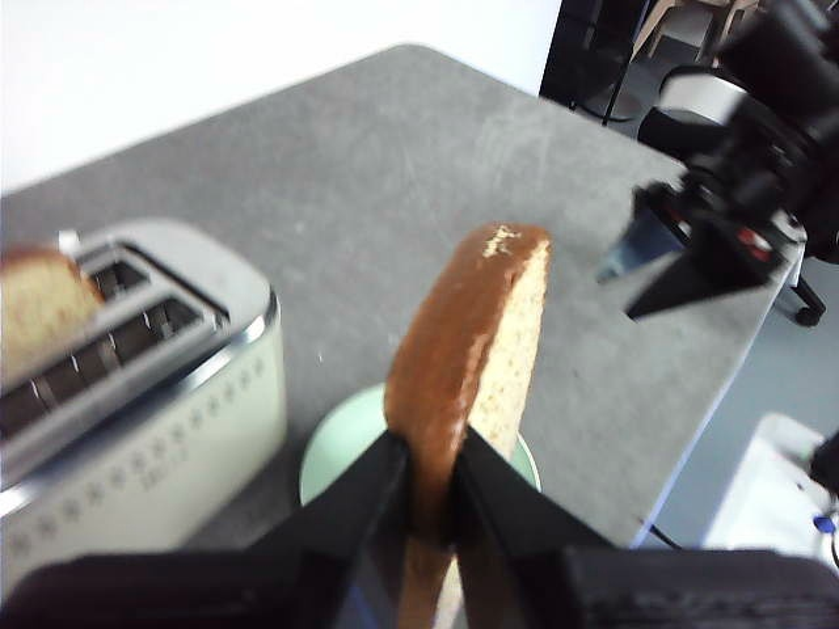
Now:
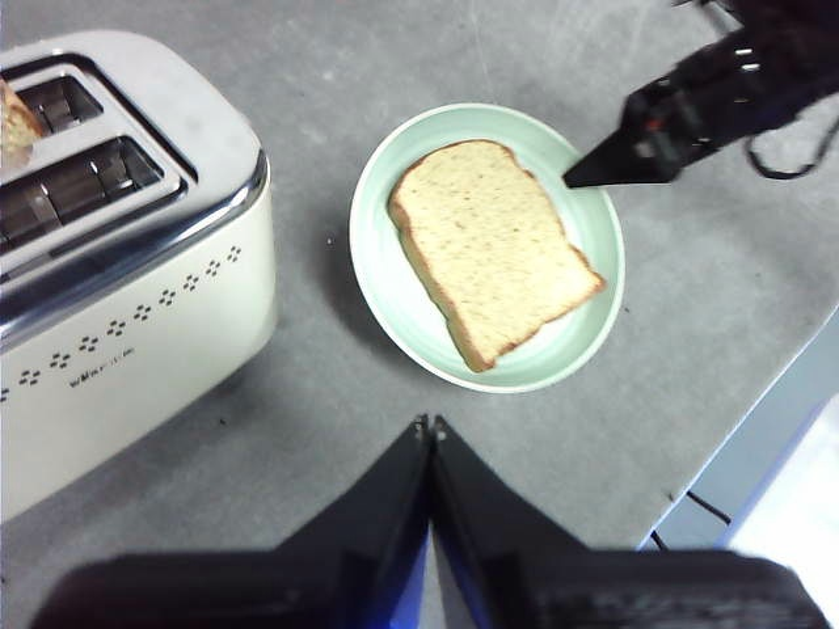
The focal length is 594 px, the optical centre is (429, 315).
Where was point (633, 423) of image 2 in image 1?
[599, 467]
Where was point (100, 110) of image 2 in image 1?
[146, 278]
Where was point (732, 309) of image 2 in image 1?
[662, 361]
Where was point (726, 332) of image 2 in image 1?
[661, 380]
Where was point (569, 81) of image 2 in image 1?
[495, 203]
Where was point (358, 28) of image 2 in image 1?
[318, 187]
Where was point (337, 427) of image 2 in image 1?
hidden
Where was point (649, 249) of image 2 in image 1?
[585, 323]
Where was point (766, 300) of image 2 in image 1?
[689, 349]
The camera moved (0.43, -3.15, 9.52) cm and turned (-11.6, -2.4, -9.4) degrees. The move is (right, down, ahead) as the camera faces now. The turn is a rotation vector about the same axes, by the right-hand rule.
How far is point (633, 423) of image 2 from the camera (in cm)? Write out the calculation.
Same point in image 1: (599, 467)
Lens distortion: small
With the camera's turn undone = (599, 467) rotated by (11.6, 2.4, 9.4) degrees = (603, 372)
Disparity in y = 372 - 423 = -51 px
Pixels from centre = 372 - 315 = 57 px
Depth = (focal length * move down - pixels from centre * move ahead) / disparity = (594 * (-3.15) - 57 * 9.52) / (-51) = (-1871.1 - 542.64) / (-51) = -2413.74 / (-51) = 47.3 cm
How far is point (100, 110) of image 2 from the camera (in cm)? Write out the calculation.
Same point in image 1: (146, 278)
Lens distortion: small
With the camera's turn undone = (146, 278) rotated by (11.6, 2.4, 9.4) degrees = (185, 111)
Disparity in x = 185 - 100 = 85 px
Pixels from centre = 185 - 429 = -244 px
Depth = (focal length * move right - pixels from centre * move ahead) / disparity = (594 * 0.43 - (-244) * 9.52) / 85 = (255.42 - (-2322.88)) / 85 = 2578.3 / 85 = 30.3 cm
